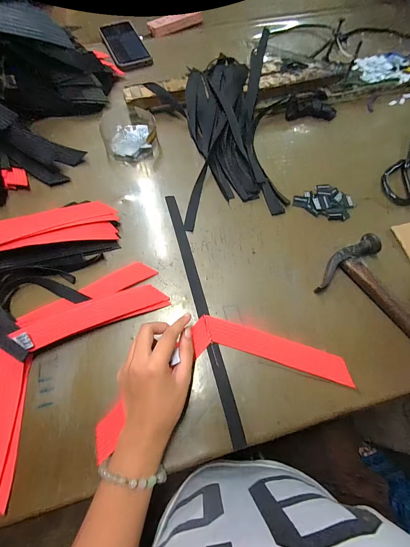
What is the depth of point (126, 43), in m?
0.607
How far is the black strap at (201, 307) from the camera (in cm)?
38.4
